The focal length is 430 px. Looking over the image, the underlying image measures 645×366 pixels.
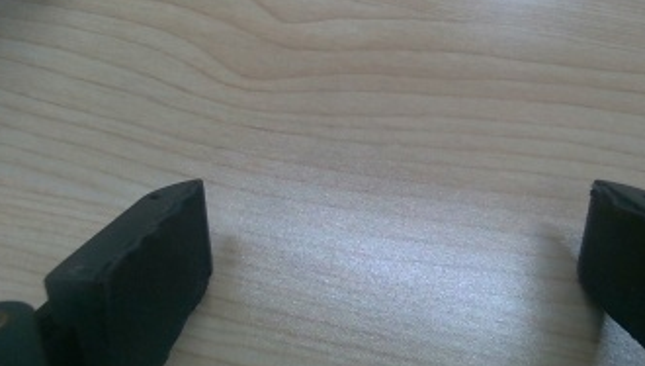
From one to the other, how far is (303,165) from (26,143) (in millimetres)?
79

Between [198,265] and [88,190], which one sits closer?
[198,265]

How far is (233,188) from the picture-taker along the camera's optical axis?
116 millimetres

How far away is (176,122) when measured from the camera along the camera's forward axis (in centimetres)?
12.6

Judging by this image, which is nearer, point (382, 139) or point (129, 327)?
point (129, 327)

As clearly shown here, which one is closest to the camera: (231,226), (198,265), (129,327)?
(129,327)

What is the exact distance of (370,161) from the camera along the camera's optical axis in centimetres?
11.6

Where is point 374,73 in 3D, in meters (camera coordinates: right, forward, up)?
(0.016, 0.129, 0.034)

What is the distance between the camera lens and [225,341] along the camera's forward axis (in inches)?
3.91

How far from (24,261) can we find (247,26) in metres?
0.09

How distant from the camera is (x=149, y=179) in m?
0.12

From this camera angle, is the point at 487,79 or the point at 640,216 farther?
the point at 487,79

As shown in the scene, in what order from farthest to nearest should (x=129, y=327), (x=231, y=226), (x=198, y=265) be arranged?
1. (x=231, y=226)
2. (x=198, y=265)
3. (x=129, y=327)

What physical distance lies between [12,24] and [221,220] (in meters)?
0.10

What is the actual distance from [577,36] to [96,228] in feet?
0.50

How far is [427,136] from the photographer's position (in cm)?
11.8

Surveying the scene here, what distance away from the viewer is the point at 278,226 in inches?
4.35

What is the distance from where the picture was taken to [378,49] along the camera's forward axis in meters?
0.13

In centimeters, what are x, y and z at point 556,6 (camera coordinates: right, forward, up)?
(7.9, 13.6, 5.9)

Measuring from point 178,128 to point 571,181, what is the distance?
110 mm

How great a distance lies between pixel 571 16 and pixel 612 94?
3.2 cm

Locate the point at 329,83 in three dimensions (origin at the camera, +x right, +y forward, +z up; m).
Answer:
(0.002, 0.128, 0.030)

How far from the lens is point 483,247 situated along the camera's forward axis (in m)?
0.10
